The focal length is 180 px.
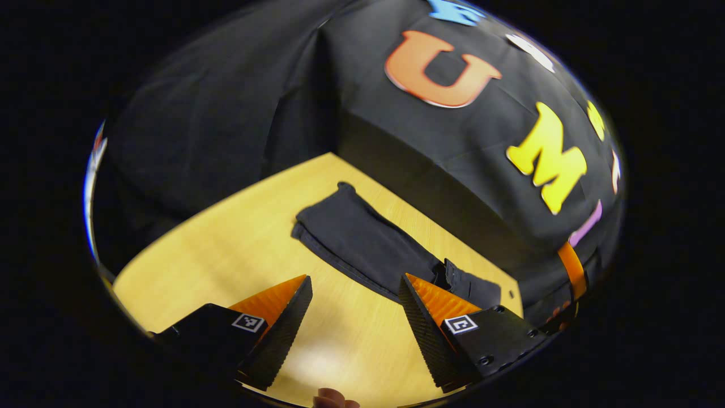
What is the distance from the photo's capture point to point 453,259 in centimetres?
54.5

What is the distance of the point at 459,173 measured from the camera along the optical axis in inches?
20.16

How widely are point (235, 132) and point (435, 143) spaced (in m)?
0.685

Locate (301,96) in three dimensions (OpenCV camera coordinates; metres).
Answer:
(-0.223, -0.466, 0.523)

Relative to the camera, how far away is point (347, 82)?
47.3 cm

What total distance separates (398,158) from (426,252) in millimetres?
352

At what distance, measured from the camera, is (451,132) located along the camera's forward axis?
0.463m

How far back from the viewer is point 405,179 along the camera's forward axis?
2.027 feet

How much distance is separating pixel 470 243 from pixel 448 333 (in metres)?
0.704

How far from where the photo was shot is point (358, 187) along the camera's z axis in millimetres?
610

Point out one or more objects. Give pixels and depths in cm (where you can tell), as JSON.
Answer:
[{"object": "wooden table", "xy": [238, 250]}, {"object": "black cloth wall", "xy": [453, 170], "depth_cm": 51.7}]

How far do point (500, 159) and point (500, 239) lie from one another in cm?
36.6

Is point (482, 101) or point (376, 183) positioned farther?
point (376, 183)

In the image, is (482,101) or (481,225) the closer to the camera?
(482,101)

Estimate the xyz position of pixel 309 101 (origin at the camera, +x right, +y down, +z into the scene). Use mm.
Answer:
(-193, -446, 547)

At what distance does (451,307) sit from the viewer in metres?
0.088

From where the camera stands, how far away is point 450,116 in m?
0.440
